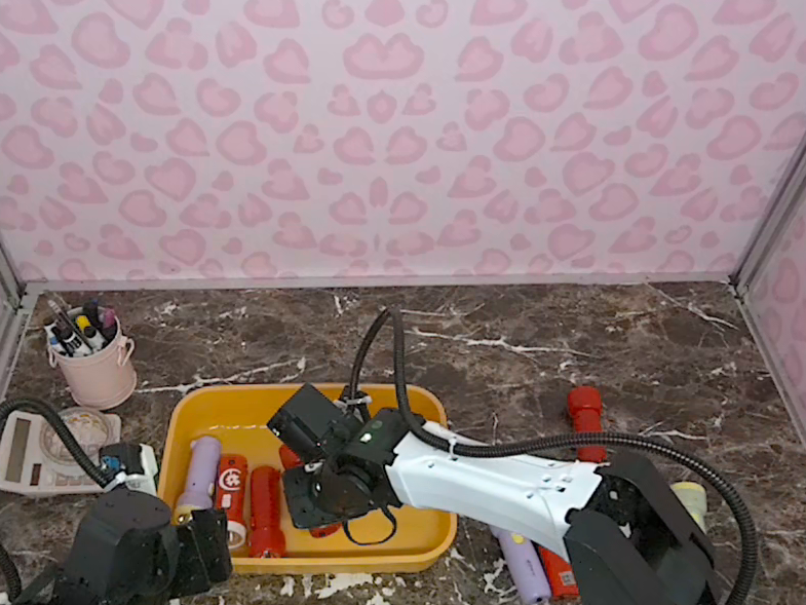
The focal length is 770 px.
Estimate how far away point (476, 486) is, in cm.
60.3
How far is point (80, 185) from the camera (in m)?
1.126
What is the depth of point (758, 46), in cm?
97.1
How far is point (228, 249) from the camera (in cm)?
122.1
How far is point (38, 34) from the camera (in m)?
0.954
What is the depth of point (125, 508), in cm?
57.8
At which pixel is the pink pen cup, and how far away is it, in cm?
(102, 379), 107.1 cm
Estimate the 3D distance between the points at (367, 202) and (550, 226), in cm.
29.0
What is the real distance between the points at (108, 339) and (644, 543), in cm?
71.4
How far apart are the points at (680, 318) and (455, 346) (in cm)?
35.7
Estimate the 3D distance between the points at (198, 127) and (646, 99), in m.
0.606
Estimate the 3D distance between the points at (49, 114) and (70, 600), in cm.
71.6
